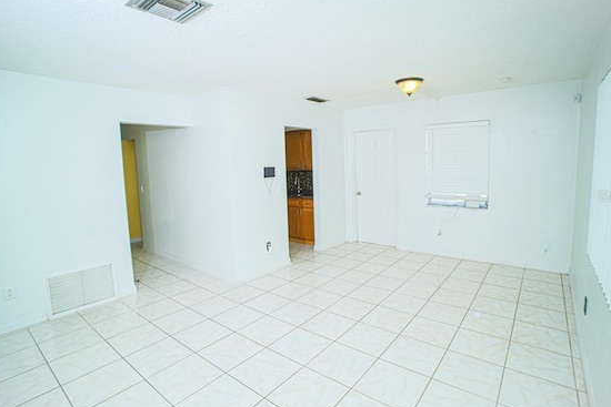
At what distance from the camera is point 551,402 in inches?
77.8

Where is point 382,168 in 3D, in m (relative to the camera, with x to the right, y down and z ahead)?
(1.33, -0.61, 5.40)

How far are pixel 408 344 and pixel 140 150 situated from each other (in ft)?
16.5

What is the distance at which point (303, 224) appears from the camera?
5833 mm

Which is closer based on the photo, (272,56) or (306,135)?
(272,56)

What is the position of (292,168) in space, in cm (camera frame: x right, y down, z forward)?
(-24, -68, 601)

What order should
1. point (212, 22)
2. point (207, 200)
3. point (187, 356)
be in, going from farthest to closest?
1. point (207, 200)
2. point (187, 356)
3. point (212, 22)

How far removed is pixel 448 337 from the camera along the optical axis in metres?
2.71

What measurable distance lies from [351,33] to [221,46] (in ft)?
3.23

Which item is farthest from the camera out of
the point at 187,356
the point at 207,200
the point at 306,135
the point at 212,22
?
the point at 306,135

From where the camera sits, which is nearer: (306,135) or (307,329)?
(307,329)

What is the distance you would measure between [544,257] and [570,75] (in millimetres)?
2245

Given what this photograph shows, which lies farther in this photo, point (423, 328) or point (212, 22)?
point (423, 328)

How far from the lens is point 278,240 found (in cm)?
454

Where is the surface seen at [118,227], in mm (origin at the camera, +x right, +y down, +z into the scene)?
(-2198, 285, 3744)

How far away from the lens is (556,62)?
9.84 ft

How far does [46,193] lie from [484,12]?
4.08 metres

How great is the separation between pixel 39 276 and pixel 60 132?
4.81ft

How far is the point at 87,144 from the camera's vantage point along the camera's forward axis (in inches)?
135

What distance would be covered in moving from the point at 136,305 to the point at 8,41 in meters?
2.64

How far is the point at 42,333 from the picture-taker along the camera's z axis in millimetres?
3016

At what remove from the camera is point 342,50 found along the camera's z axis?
8.40 feet

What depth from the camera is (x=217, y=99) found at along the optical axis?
12.5ft
